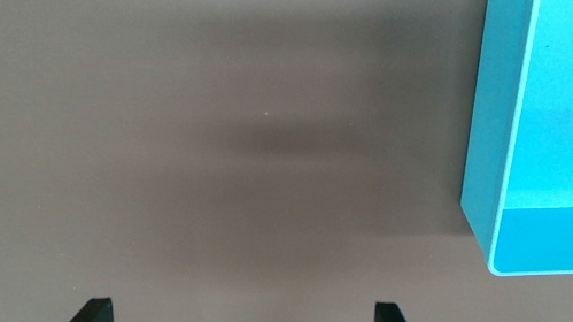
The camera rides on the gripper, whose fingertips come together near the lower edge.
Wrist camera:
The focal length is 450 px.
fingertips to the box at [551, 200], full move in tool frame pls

right: 31.6 centimeters, down: 3.2 centimeters, forward: 31.6 centimeters

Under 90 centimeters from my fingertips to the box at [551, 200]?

yes

